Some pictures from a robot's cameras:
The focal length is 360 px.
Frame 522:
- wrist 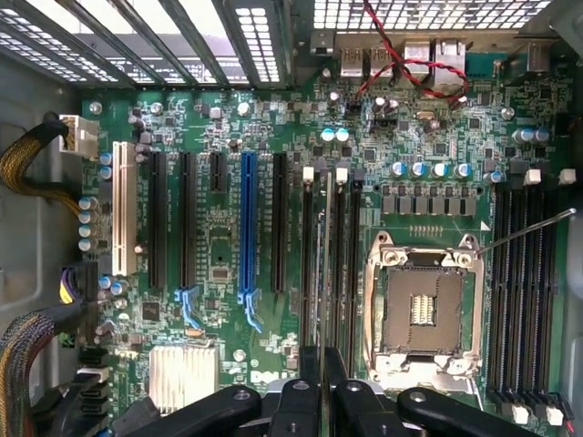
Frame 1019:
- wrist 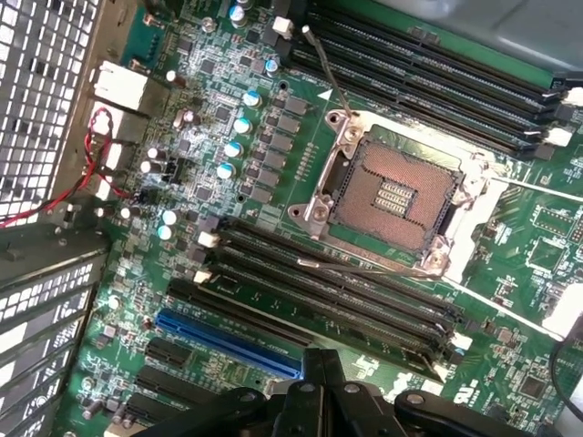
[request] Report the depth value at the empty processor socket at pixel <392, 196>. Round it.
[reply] I'd say 20 cm.
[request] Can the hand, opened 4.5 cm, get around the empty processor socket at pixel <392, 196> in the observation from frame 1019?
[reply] no
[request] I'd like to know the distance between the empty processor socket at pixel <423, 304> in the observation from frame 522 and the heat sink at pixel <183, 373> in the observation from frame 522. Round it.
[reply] They're about 17 cm apart.
